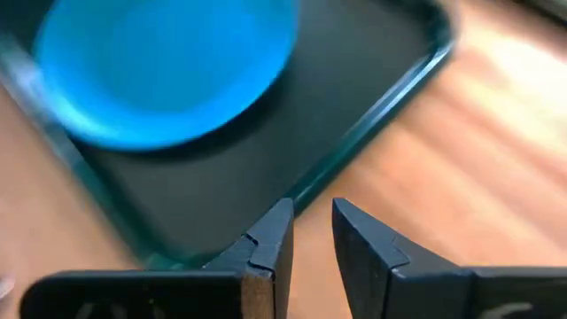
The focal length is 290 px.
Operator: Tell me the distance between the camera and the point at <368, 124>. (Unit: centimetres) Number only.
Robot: 23.4
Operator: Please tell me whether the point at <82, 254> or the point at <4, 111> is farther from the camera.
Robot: point at <4, 111>
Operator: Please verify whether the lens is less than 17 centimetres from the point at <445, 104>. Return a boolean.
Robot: false
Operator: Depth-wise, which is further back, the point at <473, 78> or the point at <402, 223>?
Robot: point at <473, 78>
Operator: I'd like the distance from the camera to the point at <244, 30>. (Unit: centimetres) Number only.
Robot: 28.2
